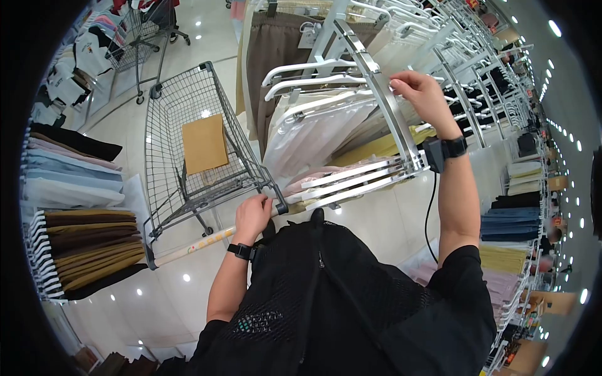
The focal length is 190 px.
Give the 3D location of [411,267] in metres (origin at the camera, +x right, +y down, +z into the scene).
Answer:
(0.977, 0.740, 1.639)

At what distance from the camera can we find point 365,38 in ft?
1.39

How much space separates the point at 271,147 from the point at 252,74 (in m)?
0.27

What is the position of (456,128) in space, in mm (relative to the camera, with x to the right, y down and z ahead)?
(263, -118, 269)

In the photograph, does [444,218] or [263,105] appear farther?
[263,105]

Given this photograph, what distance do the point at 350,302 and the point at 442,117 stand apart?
335mm

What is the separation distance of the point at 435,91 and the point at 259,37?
0.44 m

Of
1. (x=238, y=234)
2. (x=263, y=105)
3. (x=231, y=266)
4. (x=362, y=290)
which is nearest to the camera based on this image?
(x=362, y=290)

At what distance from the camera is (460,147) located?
271mm

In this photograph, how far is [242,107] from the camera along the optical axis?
977mm

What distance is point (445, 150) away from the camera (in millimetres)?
292

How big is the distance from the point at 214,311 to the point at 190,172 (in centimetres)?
83.4

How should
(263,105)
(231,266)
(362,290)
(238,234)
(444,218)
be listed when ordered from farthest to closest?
(263,105) → (238,234) → (231,266) → (444,218) → (362,290)

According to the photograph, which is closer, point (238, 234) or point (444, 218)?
point (444, 218)

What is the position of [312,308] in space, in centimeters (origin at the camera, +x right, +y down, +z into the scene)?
(-0.1, 14.7, 21.3)

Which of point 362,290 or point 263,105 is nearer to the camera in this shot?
point 362,290

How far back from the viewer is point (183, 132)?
34.96 inches

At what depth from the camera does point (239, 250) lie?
42.7 cm

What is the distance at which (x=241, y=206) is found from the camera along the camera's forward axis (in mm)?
503

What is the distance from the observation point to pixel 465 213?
28.3cm

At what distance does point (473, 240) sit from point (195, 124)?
1.28 m

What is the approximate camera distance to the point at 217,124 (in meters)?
0.93

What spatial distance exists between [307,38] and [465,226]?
598 mm
